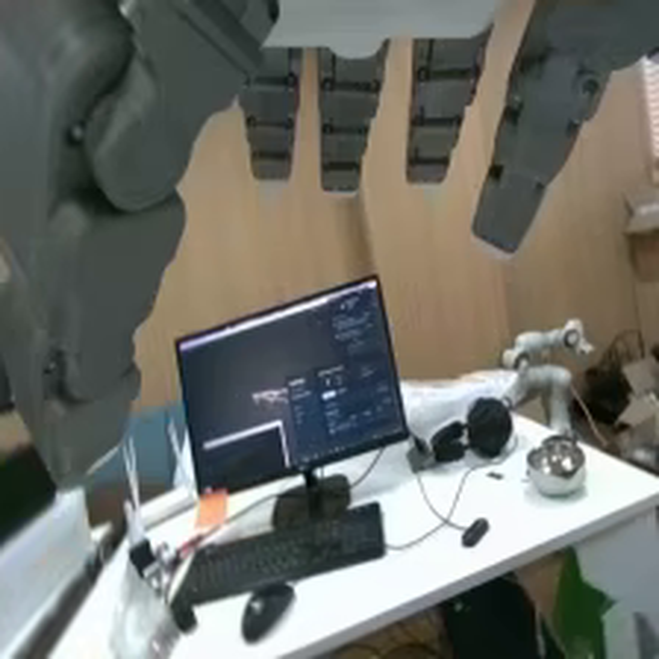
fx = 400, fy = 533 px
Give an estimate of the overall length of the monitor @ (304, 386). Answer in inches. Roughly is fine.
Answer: 21 inches, roughly.
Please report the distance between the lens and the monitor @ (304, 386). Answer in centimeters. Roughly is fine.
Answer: It's 103 centimeters away.
